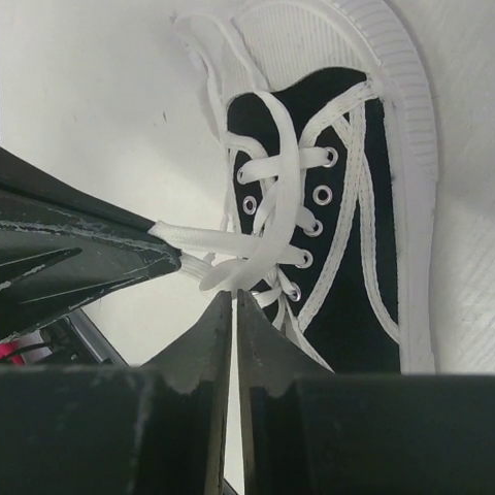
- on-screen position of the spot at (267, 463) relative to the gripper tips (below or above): Below.
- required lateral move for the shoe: Right.
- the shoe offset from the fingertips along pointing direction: 75mm.
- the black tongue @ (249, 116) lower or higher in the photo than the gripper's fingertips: Higher.
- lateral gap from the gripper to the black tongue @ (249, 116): 7mm to the right.
